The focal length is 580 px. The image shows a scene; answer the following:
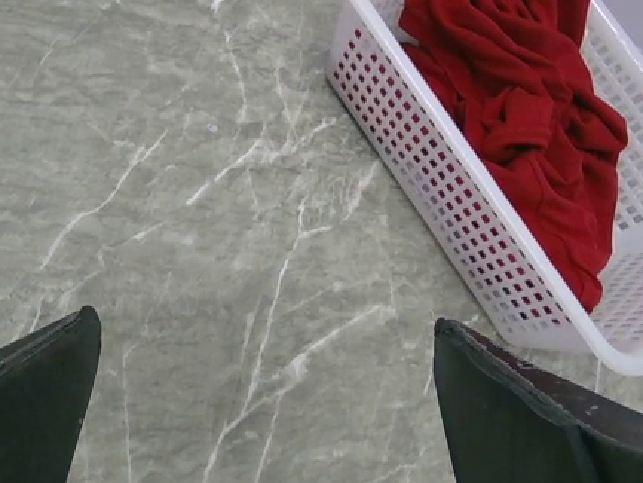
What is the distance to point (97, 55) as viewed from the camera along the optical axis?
15.73 inches

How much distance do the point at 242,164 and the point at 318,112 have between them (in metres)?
0.089

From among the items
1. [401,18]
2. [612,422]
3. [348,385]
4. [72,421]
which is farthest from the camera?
[401,18]

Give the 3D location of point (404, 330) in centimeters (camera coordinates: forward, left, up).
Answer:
(42.9, -6.1, -6.6)

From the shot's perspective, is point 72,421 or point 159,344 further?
point 159,344

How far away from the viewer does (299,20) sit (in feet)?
1.647

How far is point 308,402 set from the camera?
0.374 m

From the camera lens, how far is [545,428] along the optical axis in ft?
0.282

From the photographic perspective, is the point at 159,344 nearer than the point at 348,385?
Yes

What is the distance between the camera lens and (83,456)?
0.992ft

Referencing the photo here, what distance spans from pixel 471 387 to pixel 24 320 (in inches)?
10.93

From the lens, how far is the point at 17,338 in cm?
31.0

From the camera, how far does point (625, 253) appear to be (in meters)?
0.553

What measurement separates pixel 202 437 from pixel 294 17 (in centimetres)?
35.3

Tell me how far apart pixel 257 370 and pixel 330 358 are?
0.054m

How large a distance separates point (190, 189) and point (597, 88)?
382 mm

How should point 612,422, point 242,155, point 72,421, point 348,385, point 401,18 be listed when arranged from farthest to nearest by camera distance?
point 401,18
point 242,155
point 348,385
point 72,421
point 612,422

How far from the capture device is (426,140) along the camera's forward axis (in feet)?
1.338

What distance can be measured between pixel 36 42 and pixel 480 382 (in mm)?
384

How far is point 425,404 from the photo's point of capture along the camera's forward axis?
1.357 feet

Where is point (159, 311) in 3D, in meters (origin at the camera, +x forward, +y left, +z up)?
(0.351, 0.100, -0.043)

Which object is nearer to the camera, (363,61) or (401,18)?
(363,61)

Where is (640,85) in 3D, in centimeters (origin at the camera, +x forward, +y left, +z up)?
(51.9, -27.5, 13.5)
